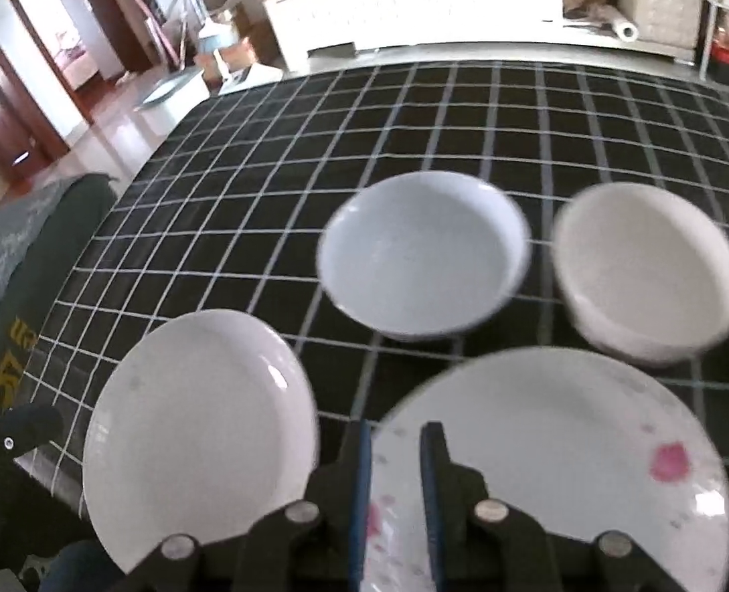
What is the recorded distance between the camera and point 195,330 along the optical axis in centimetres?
25.9

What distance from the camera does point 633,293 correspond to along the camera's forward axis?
0.21 meters

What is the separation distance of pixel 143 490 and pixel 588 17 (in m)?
1.93

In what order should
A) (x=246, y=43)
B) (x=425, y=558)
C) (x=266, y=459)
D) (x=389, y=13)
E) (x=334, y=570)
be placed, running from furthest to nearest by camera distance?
(x=246, y=43) > (x=389, y=13) > (x=266, y=459) > (x=425, y=558) > (x=334, y=570)

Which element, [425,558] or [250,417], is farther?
[250,417]

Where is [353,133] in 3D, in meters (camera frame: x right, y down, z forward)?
(-0.014, -0.168, 0.398)

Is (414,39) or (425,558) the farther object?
(414,39)

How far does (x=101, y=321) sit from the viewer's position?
34.5cm

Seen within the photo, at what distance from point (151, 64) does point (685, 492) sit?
3813mm

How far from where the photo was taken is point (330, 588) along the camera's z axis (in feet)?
0.20

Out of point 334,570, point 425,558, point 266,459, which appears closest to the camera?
point 334,570

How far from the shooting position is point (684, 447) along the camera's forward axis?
14.1 cm

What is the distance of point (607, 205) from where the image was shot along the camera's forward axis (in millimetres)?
205

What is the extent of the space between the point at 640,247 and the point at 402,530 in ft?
0.70

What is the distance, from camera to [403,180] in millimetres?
252

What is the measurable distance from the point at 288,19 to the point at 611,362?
1.80m

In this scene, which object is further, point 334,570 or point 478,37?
point 478,37

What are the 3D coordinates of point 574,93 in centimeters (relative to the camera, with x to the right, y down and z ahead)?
(22.4, -22.8, 36.5)

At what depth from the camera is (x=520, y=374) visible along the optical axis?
186 millimetres

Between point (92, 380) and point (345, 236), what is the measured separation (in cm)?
26.6

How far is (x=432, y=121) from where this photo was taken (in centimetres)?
37.9

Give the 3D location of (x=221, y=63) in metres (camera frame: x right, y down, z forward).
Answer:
(-0.636, -1.017, 1.494)

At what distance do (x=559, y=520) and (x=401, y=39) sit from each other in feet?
5.69
